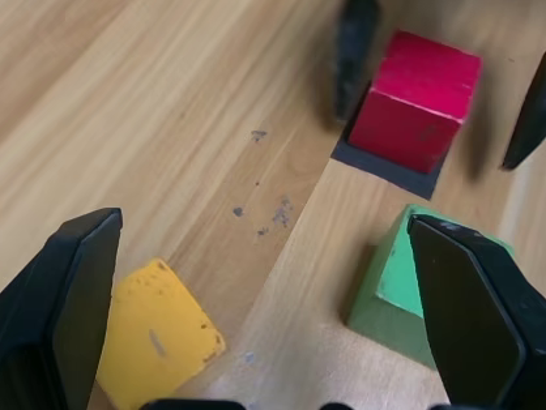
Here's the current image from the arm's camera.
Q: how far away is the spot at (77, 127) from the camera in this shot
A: about 24.6 cm
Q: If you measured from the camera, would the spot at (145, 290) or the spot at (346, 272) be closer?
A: the spot at (145, 290)
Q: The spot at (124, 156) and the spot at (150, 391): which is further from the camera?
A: the spot at (124, 156)
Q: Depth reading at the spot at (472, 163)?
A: about 25.6 cm
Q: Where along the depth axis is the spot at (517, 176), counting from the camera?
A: about 25.5 cm
